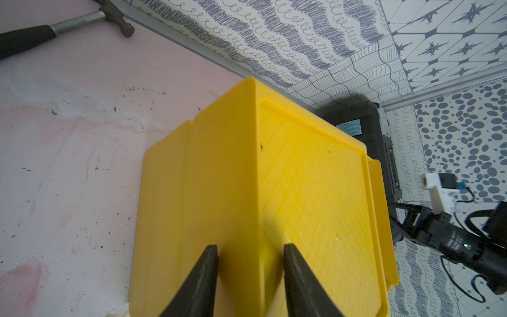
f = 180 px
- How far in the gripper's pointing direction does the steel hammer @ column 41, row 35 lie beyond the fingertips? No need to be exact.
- 17 centimeters
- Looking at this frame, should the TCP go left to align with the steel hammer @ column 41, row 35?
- Yes
